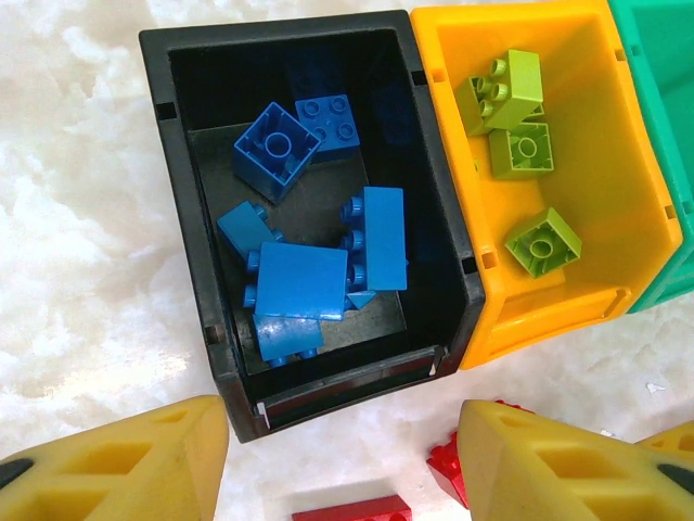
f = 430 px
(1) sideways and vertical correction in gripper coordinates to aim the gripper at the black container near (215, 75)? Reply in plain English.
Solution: You'd move 59 mm left and 64 mm up.
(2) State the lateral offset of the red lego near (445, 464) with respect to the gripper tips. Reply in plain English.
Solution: 57 mm right.
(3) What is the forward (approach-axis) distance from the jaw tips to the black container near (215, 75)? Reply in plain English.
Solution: Estimated 143 mm.
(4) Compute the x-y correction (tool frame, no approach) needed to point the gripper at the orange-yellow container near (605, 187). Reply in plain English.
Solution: Correction is 153 mm right and 4 mm up.
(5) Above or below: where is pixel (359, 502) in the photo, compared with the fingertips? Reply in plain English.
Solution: In the photo, pixel (359, 502) is below the fingertips.
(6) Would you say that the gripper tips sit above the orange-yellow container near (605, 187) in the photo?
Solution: No.
